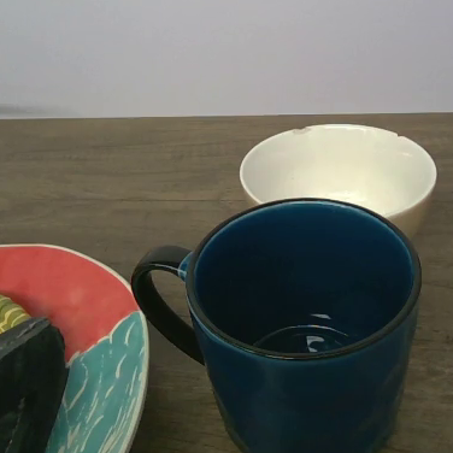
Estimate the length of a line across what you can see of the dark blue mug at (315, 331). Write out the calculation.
Real span ≈ 11.4 cm
Opposite edges: (233, 215), (388, 435)
Apparent span = √((388 − 233)² + (435 − 215)²) = 269 px
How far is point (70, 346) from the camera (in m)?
0.225
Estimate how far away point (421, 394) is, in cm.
22.3
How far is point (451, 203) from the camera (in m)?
0.355
